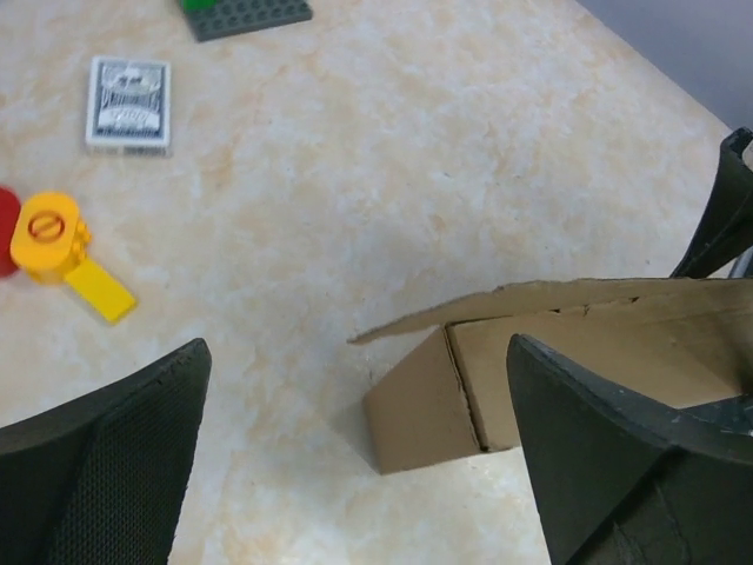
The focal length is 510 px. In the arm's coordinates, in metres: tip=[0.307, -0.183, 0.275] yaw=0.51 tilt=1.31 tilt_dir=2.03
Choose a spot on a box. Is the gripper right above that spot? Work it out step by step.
Box: at (691, 340)
Spot straight below the gripper: (291, 450)
Error right in the image: about 0.190 m
Error up in the image: about 0.039 m
Image right, in the arm's axes = (cos(yaw), sin(yaw)) = (cos(0.51), sin(0.51)) = (0.873, 0.488)
Image up, in the arm's axes = (-sin(yaw), cos(yaw)) = (-0.488, 0.873)
Move = error right * image right + error up * image up = 0.190 * (0.873, 0.488) + 0.039 * (-0.488, 0.873) = (0.147, 0.127) m
Goal = tip + move = (0.307, -0.183) + (0.147, 0.127) = (0.454, -0.056) m
Length of the move = sqrt(0.147^2 + 0.127^2) = 0.194 m
Lined up (within 0.02 m)? 0.194 >= 0.02, so no
